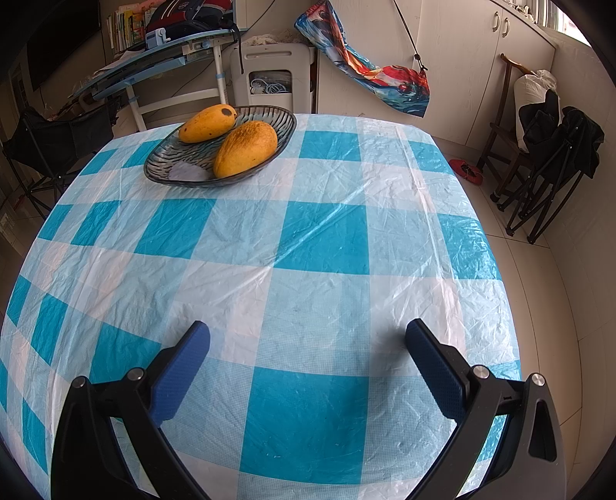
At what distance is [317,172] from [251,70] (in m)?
0.961

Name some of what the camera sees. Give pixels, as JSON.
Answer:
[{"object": "glass dish", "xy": [269, 115]}]

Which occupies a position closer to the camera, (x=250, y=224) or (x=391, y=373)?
(x=391, y=373)

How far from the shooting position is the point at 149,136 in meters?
0.238

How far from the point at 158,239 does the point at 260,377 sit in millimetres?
118

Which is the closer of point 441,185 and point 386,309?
point 386,309

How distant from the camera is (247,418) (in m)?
0.087

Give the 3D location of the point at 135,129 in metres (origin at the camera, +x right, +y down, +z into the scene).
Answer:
(-1.034, -0.774, 0.981)

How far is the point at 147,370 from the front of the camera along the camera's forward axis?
64 millimetres

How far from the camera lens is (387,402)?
0.090 m

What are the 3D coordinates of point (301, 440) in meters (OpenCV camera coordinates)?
(-0.003, 0.080, 0.082)

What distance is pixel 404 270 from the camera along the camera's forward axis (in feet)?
0.424

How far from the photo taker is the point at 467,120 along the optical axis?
809mm

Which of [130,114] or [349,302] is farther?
[130,114]

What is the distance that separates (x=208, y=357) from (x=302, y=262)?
7.3cm

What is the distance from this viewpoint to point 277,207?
0.159 metres

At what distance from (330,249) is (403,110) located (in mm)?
996

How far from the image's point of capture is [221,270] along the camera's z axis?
5.16 inches
